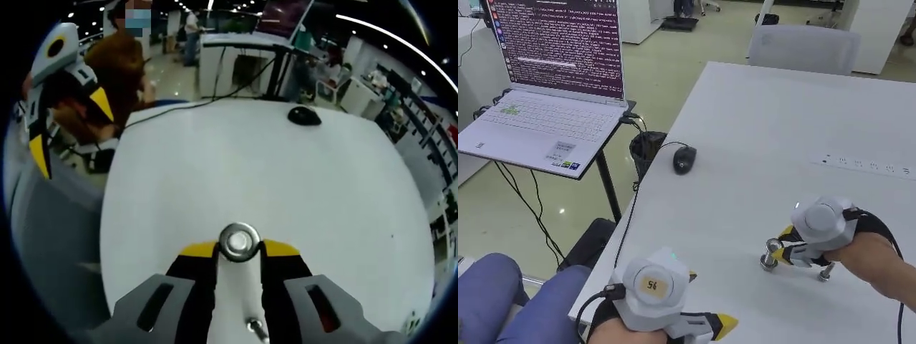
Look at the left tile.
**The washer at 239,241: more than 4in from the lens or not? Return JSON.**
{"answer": true}

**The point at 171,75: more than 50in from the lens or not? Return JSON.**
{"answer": true}

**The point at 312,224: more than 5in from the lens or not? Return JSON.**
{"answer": true}

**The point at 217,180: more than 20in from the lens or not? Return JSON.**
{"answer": false}

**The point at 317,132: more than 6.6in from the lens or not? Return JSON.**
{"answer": true}

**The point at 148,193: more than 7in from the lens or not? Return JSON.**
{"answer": true}

